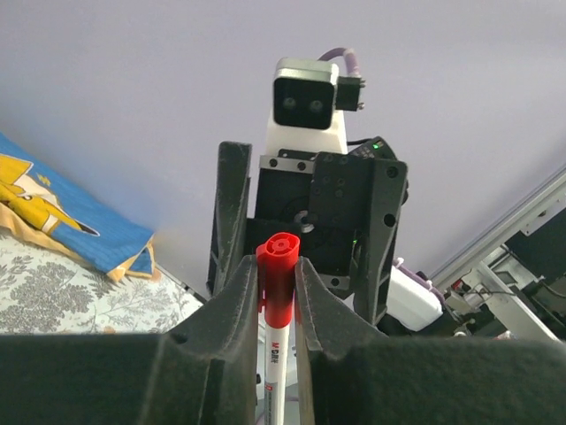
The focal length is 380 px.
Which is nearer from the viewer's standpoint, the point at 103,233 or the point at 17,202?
the point at 17,202

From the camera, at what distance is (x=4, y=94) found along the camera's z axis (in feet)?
2.509

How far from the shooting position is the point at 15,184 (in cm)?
66.0

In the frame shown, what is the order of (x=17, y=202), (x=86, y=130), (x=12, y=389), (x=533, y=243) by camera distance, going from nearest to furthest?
(x=12, y=389) < (x=17, y=202) < (x=86, y=130) < (x=533, y=243)

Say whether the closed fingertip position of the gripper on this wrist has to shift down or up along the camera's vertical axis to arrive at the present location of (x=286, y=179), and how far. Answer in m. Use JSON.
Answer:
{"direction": "up", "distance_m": 0.044}

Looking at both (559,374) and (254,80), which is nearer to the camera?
(559,374)

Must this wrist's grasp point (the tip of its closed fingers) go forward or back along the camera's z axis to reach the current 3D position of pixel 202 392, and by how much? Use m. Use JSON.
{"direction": "back", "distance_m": 0.098}

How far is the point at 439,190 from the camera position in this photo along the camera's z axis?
0.729 meters

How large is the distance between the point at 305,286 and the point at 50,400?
8.2cm

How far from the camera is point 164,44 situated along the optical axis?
70.2 centimetres

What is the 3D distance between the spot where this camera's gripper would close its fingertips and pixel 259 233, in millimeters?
115

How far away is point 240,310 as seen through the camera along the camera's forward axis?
91 millimetres

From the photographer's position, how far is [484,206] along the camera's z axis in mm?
731

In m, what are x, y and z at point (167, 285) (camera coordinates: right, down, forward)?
(-0.231, 0.146, 0.761)

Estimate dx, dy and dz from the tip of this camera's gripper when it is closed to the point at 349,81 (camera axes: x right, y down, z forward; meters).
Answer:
(0.046, -0.107, 0.104)

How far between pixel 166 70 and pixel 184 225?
1.029 ft

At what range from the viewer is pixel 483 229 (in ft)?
2.449

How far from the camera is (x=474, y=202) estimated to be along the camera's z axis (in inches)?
28.74

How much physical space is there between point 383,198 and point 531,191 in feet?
2.062

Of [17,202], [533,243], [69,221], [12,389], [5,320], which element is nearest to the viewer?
[12,389]

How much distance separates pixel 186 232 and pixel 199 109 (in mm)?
264

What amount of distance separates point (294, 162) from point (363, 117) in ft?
1.558

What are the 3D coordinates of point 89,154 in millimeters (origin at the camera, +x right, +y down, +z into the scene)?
(-402, -121, 791)

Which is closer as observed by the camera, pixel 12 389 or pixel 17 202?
pixel 12 389

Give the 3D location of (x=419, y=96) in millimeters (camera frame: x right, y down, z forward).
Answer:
(244, -206, 675)

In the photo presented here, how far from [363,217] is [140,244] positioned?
0.590 metres

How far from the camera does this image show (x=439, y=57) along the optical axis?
2.128 feet
